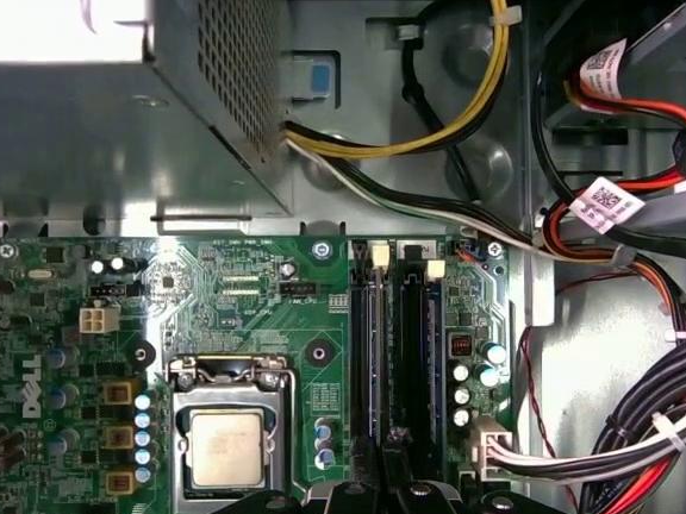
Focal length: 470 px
### Depth estimate for the green motherboard seen at (245, 301), please. Round it. Tell me briefly.
Roughly 8 inches from the viewpoint.

### In this picture, how far from the camera is the processor socket seen at (226, 438)? Round it. Tell me briefly.
Somewhere near 8 inches.

### Range to point (685, 143)? Round it. Answer in a sentence.
The camera is 5 inches from point (685, 143).

### How far away does point (247, 323) sit from the point where this was shot? Round it. Tell me briefly.
Roughly 8 inches from the viewpoint.

### Tell me which of point (618, 62) and point (338, 420) sits nearer to the lens. Tell me briefly.
Should be point (618, 62).

### i need the depth for point (328, 2)
Round it. Tell me briefly.
Maybe 9 inches.

